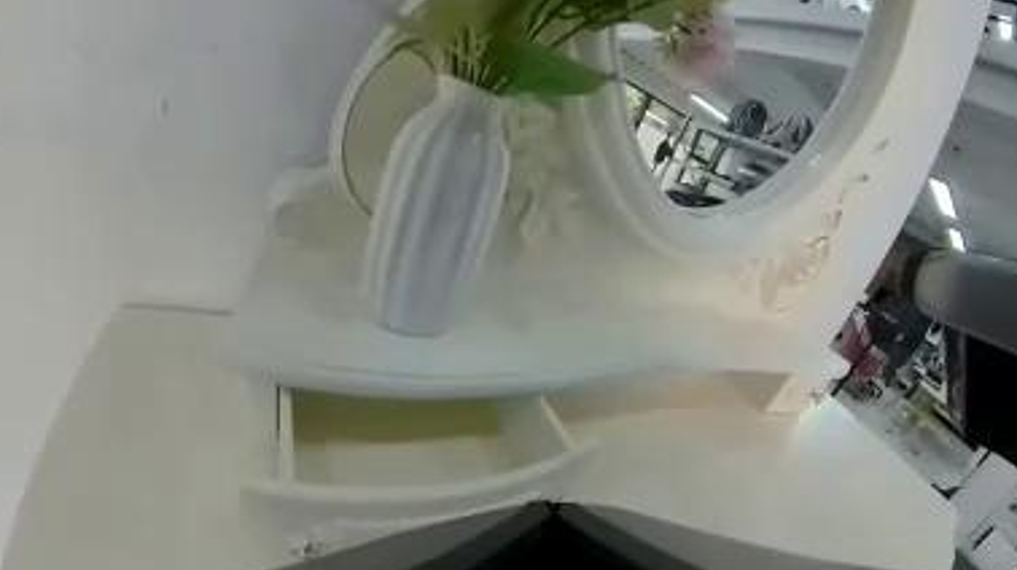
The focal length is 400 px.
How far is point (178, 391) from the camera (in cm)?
19.8
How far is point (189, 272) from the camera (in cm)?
24.3
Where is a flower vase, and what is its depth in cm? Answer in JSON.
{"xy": [442, 186], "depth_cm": 17.0}
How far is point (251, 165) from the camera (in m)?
0.228
